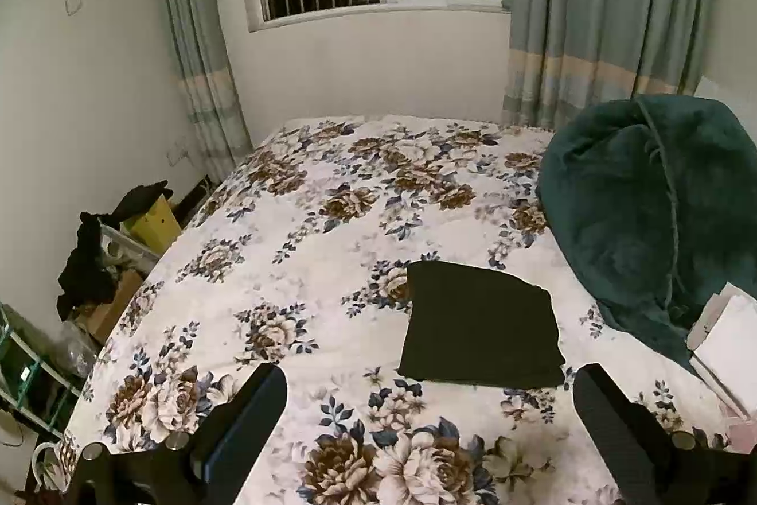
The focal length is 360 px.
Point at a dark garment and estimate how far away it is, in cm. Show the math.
Pixel: (484, 327)
Edges: (410, 318), (557, 331)
Size in the image = √((557 − 410)² + (331 − 318)²) = 148 px
True size ≈ 31.7 cm
Distance from the camera = focal length × true size / size in the image = 360 × 31.7 / 148 = 77.1 cm
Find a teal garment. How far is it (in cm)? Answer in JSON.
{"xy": [659, 198], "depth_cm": 75.7}
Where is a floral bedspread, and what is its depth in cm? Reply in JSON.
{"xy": [424, 498], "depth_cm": 54.0}
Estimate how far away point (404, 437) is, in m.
0.62
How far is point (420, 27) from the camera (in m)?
1.30
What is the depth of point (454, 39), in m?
1.32
